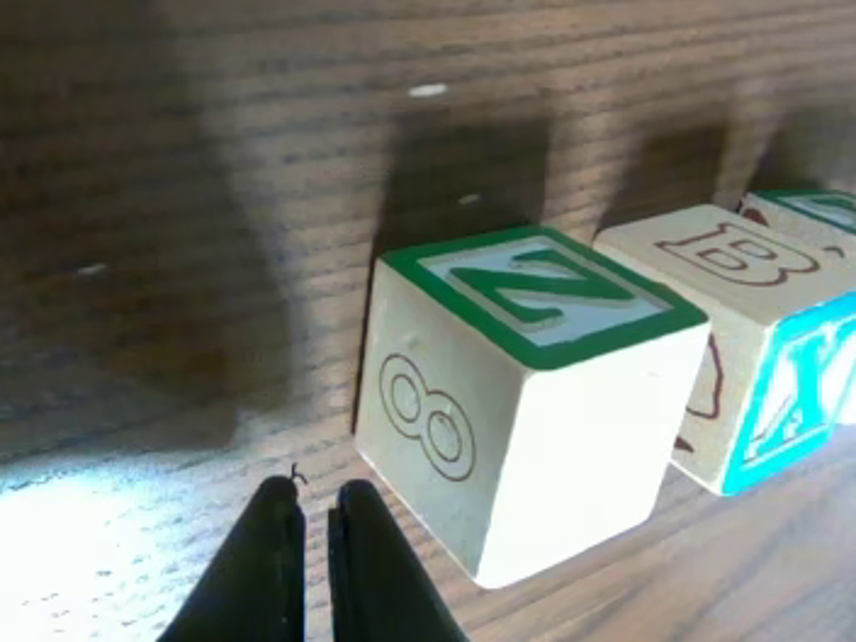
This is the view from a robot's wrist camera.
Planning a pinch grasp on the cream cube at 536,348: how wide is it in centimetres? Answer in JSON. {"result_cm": 3.9}
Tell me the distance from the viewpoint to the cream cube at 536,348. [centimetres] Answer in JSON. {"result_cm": 8.3}
